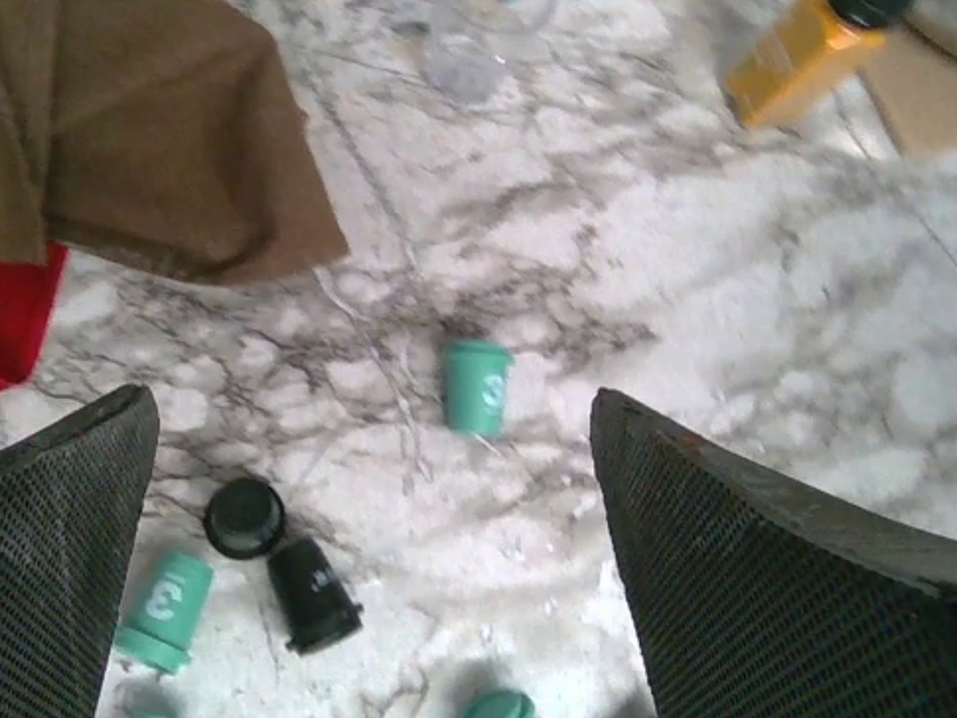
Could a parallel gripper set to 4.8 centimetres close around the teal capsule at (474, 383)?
yes

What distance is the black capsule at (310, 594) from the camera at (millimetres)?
approx. 323 millimetres

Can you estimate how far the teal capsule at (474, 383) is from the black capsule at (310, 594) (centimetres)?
approx. 12.0 centimetres

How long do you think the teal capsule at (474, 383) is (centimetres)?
approx. 4.5 centimetres

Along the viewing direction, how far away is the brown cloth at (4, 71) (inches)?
approx. 13.1 inches

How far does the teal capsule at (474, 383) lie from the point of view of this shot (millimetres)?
approx. 366 millimetres

